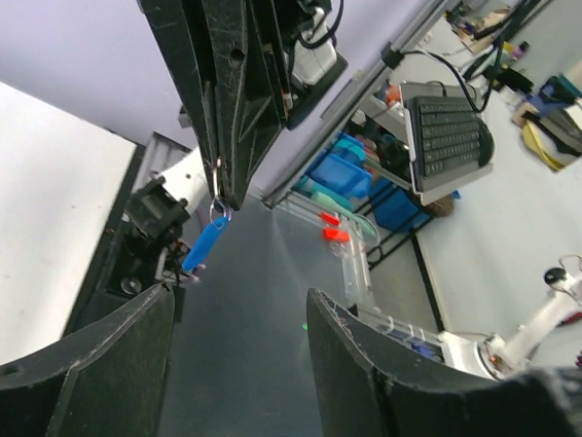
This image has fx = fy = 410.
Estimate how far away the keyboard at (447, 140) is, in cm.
71.5
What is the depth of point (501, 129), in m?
2.520
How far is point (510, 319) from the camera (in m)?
2.084
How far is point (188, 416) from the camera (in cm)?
56.8
